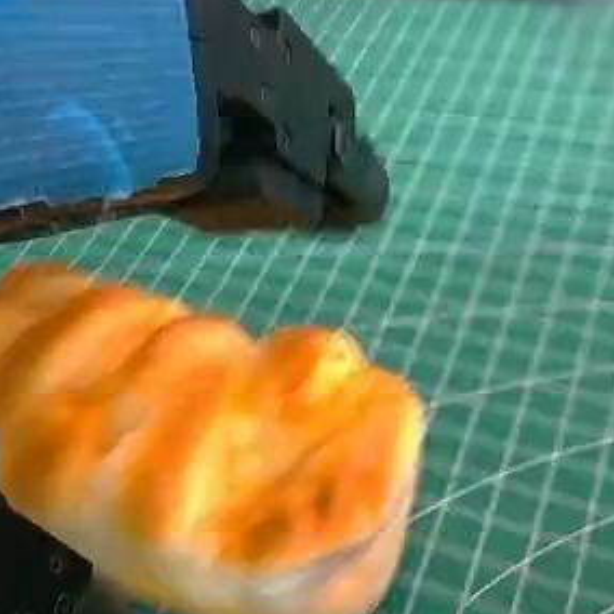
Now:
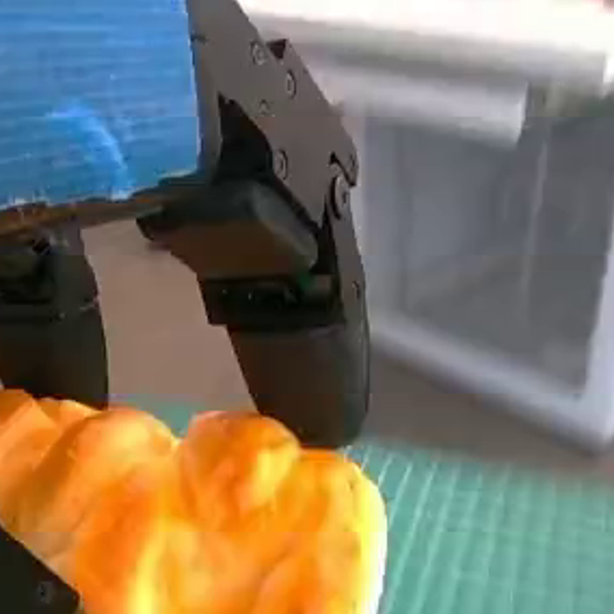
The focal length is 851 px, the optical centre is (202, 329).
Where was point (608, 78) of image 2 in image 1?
out of view
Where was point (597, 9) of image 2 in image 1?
out of view
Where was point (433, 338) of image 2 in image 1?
out of view
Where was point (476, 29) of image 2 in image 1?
out of view
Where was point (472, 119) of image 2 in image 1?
out of view
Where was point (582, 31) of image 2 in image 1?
out of view
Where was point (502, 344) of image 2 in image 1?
out of view
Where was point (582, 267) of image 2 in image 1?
out of view
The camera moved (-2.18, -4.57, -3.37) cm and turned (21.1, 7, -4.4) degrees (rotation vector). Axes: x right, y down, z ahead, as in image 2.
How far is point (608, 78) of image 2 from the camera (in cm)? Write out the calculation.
Same point in image 1: out of view, so can't triangulate
Estimated depth ≈ 108.3 cm
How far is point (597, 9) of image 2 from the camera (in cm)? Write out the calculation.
Same point in image 1: out of view, so can't triangulate
Estimated depth ≈ 125.9 cm
